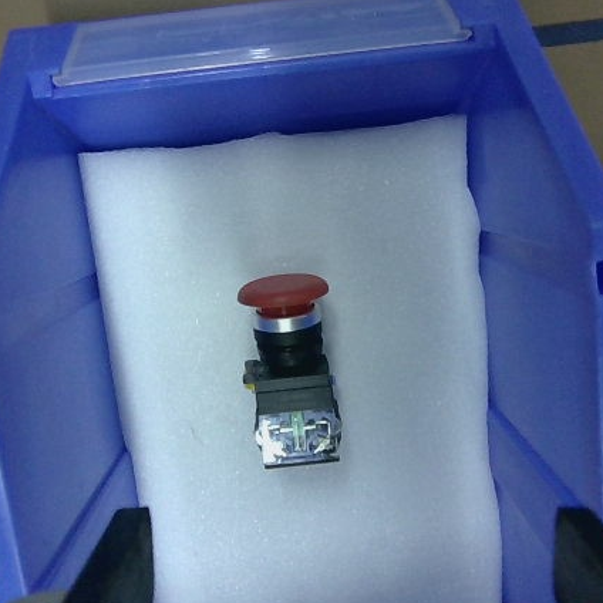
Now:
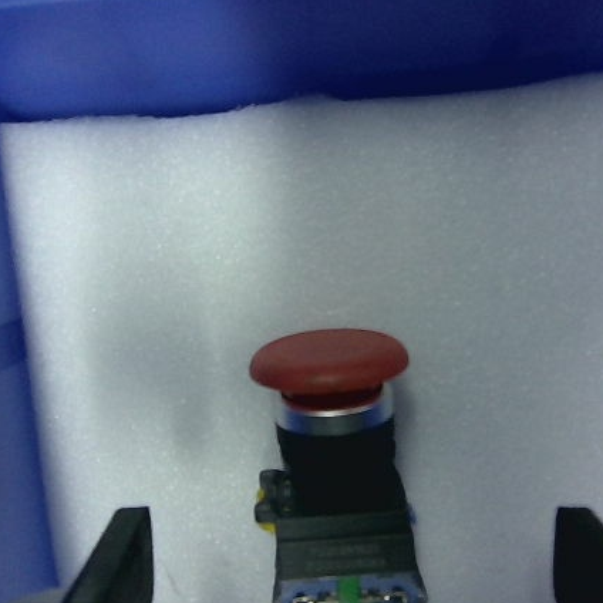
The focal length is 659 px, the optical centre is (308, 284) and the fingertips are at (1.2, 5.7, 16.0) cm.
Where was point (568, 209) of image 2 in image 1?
[425, 199]
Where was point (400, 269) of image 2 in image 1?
[326, 237]
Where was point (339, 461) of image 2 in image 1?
[289, 347]
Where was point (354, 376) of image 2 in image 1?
[296, 297]
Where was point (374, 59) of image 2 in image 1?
[306, 113]
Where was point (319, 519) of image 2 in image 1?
[279, 380]
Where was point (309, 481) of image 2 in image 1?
[273, 359]
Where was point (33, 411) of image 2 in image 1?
[105, 331]
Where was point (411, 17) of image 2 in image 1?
[326, 92]
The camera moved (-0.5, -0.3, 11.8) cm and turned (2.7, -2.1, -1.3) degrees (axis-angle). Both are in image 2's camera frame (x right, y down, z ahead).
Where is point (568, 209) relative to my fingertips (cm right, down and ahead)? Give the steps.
In image 1: (425, 199)
Lens distortion: small
Without the rotation = (425, 199) rotated by (-2.7, 2.1, 1.3) degrees = (451, 233)
Disparity in x = 451 - 568 = -117 px
Pixels from centre = 451 - 308 = 143 px
Depth = (focal length · move right - pixels from centre · move ahead) / disparity = (659 · (-0.5) - 143 · 11.8) / (-117) = (-329.5 - 1687.4) / (-117) = -2016.9 / (-117) = 17.2 cm
Right of the camera = (x - centre x) · depth / focal length = (568 - 308) · 17.2 / 659 = 6.8 cm
Down from the camera = (y - centre y) · depth / focal length = (209 - 284) · 17.2 / 659 = -2.0 cm
Offset = (right, down, depth) - fingertips = (6.8, -2.0, 17.2) - (1.2, 5.7, 16.0) = (5.6, -7.7, 1.2) cm
Would the fingertips close on that exact spot? no
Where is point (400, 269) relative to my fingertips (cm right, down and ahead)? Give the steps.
In image 1: (326, 237)
Lens distortion: small
Without the rotation = (326, 237) rotated by (-2.7, 2.1, 1.3) degrees = (351, 269)
Disparity in x = 351 - 400 = -49 px
Pixels from centre = 351 - 308 = 43 px
Depth = (focal length · move right - pixels from centre · move ahead) / disparity = (659 · (-0.5) - 43 · 11.8) / (-49) = (-329.5 - 507.4) / (-49) = -836.9 / (-49) = 17.1 cm
Right of the camera = (x - centre x) · depth / focal length = (400 - 308) · 17.1 / 659 = 2.4 cm
Down from the camera = (y - centre y) · depth / focal length = (269 - 284) · 17.1 / 659 = -0.4 cm
Offset = (right, down, depth) - fingertips = (2.4, -0.4, 17.1) - (1.2, 5.7, 16.0) = (1.2, -6.1, 1.1) cm
Would the fingertips close on that exact spot? no
